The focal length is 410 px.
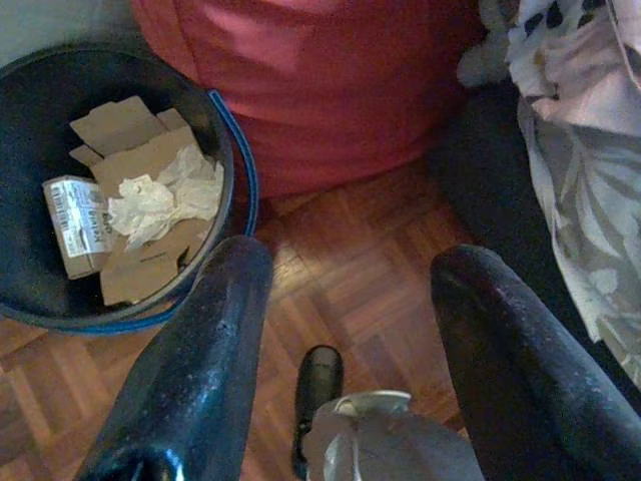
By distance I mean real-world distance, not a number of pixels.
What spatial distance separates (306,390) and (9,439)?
46.0 cm

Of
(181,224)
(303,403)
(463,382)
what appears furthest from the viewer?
(303,403)

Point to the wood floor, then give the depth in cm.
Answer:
(351, 320), 65.2 cm

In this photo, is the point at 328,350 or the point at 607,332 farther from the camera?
the point at 328,350

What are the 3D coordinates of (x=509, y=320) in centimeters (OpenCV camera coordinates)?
(3.2, 1.3, 6.8)

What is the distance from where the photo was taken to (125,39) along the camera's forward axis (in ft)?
1.439

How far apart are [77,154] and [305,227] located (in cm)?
34.2

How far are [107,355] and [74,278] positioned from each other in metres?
0.194

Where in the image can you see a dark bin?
[29,119]

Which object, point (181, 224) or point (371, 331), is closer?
point (181, 224)

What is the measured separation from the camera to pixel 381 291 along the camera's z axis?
2.167 ft

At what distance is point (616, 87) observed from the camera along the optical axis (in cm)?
28.6

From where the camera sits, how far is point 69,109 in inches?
18.68

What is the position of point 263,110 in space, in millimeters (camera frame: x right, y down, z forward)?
(-62, -142, 437)

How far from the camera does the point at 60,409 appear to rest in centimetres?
62.2

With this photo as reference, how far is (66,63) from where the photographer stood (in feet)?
1.413

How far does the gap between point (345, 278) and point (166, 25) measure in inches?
17.39

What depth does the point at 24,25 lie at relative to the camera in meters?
0.389

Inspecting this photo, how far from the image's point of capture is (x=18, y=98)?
43.7cm
